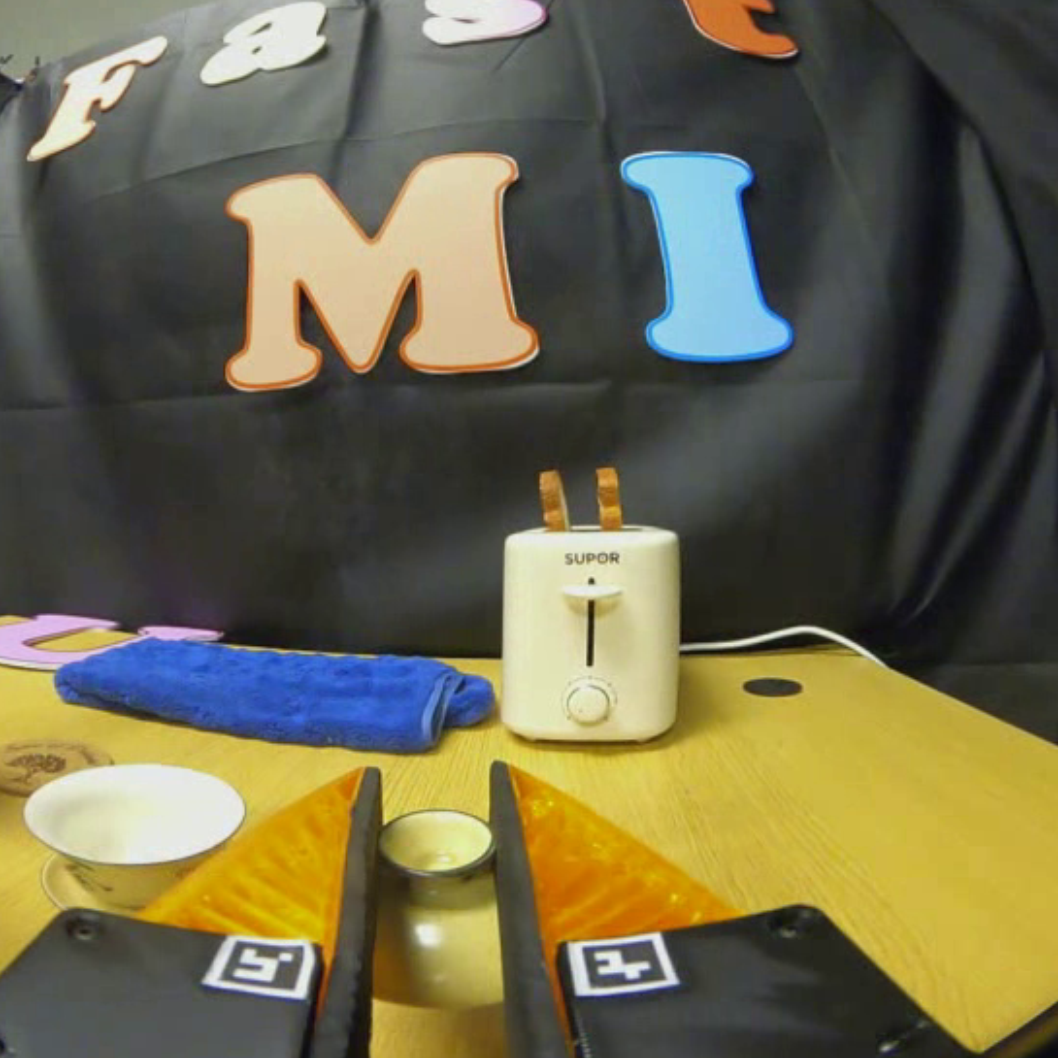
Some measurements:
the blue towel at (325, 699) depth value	48 cm
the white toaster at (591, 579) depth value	42 cm
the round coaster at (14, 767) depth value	32 cm
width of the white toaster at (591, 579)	13 cm
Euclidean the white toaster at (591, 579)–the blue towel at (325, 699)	24 cm
